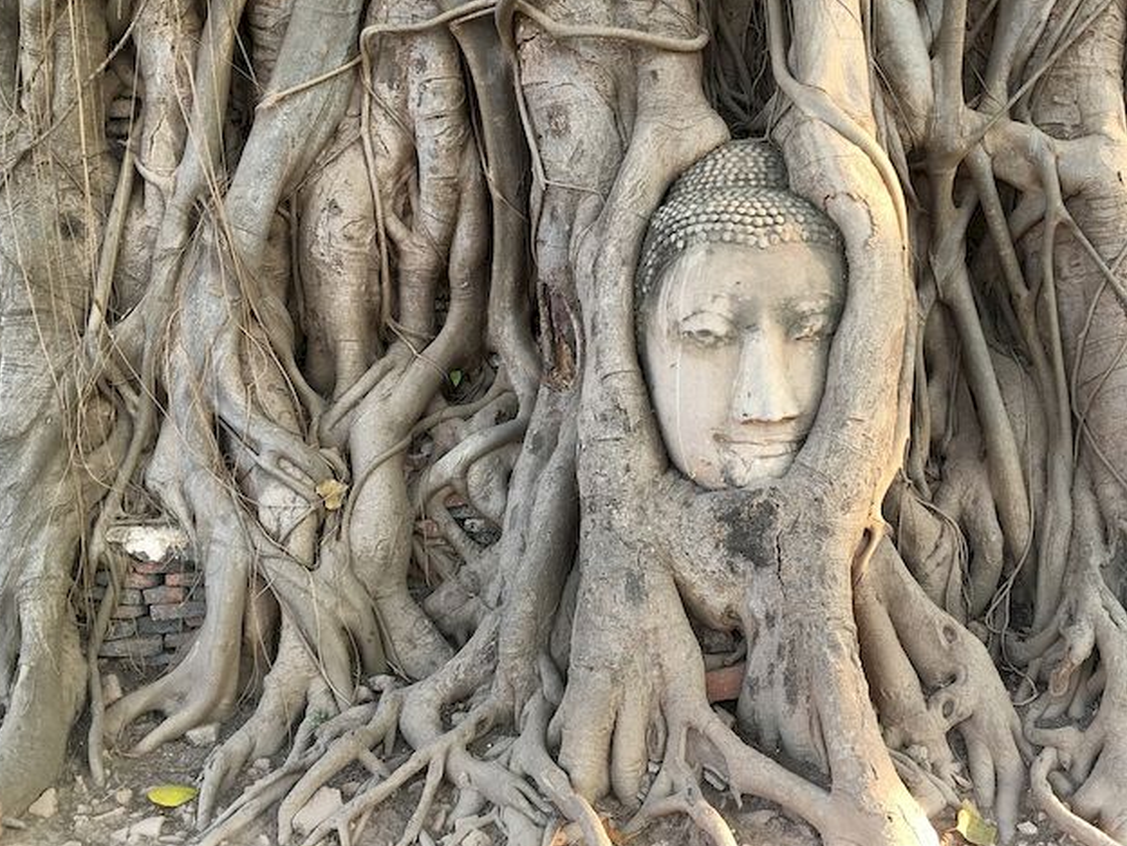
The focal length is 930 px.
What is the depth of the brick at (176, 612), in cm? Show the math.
Edges: (148, 609), (203, 612)
Physical size ≈ 18.2 cm
Size in pixels = √((203 - 148)² + (612 - 609)²) = 55 px
Distance from the camera = focal length × physical size / size in pixels = 930 × 18.2 / 55 = 307.7 cm
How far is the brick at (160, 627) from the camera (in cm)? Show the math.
Edges: (136, 626), (185, 626)
Physical size ≈ 16.4 cm
Size in pixels = 185 - 136 = 49 px
Distance from the camera = focal length × physical size / size in pixels = 930 × 16.4 / 49 = 311.3 cm
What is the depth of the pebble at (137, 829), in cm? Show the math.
Edges: (110, 837), (163, 824)
Physical size ≈ 14.4 cm
Size in pixels = √((163 - 110)² + (837 - 824)²) = 55 px
Distance from the camera = focal length × physical size / size in pixels = 930 × 14.4 / 55 = 243.5 cm
